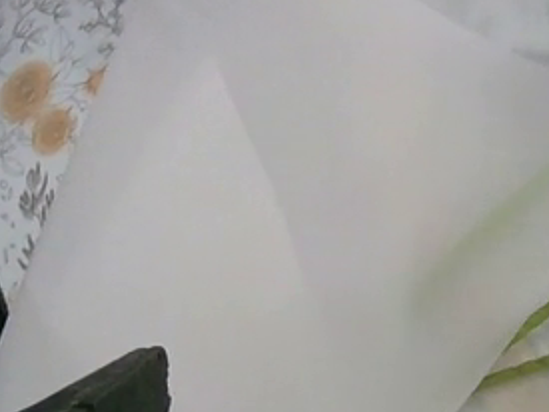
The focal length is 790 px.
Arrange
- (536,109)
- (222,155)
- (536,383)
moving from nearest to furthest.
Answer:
(536,383), (536,109), (222,155)

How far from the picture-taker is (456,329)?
304 mm

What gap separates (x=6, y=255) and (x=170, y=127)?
0.142 meters

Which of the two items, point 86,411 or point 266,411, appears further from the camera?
point 266,411

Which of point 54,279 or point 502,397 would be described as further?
point 54,279

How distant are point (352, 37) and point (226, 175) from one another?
8.0cm

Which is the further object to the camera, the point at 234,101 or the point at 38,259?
the point at 38,259

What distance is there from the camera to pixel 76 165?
1.253 feet

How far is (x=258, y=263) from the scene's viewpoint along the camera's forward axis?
33.3 centimetres

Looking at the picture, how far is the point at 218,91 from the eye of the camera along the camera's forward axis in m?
0.352

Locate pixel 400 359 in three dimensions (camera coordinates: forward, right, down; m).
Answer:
(0.311, 0.051, 0.062)

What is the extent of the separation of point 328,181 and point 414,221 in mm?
40

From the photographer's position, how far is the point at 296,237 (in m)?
0.331

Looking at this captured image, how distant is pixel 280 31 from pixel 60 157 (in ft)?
0.538

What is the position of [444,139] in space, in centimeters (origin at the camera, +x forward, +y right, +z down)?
(32.7, 7.1, -2.8)

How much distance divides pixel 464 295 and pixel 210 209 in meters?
0.114

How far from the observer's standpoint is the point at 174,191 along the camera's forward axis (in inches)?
13.80

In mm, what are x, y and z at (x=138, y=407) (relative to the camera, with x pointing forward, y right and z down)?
(136, -23, 34)

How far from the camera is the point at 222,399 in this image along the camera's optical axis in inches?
13.00

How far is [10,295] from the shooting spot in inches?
16.84

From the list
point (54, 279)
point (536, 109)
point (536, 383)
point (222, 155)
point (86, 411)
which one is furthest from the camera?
point (54, 279)

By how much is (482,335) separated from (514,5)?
6.07 inches

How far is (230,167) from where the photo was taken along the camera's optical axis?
0.345 m
